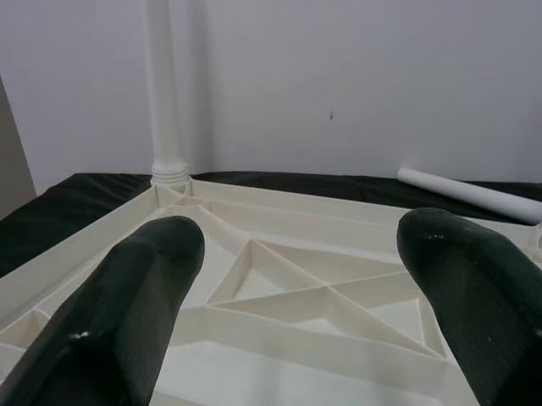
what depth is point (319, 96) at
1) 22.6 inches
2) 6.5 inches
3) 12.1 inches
1
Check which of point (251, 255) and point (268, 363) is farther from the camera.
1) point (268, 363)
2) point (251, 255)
2
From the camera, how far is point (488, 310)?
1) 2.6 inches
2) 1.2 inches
1
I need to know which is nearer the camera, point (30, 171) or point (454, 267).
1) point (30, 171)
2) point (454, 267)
2
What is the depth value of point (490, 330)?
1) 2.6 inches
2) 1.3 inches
1
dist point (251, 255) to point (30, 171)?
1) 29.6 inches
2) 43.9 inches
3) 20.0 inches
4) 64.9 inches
3
